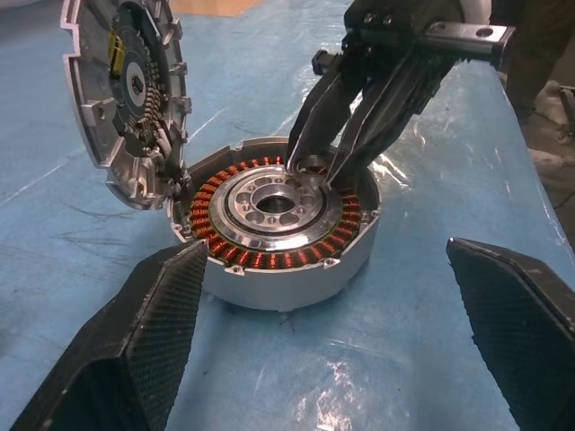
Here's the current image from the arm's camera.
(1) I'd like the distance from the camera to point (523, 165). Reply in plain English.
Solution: The distance from the camera to point (523, 165) is 241 millimeters.
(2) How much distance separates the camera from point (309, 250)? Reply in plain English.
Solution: From the lens, point (309, 250) is about 142 millimeters away.
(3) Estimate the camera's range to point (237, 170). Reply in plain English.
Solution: The depth of point (237, 170) is 182 millimeters.
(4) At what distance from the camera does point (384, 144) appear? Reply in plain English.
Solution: Along the camera's viewing axis, point (384, 144) is 154 millimeters out.
